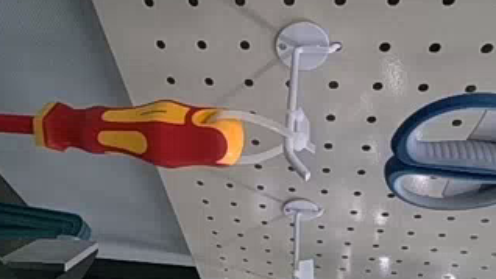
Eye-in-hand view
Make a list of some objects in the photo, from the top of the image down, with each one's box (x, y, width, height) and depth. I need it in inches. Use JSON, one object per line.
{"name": "white pegboard hook", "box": [276, 22, 66, 159], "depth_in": 8.2}
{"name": "white zip tie", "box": [211, 111, 103, 54], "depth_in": 5.8}

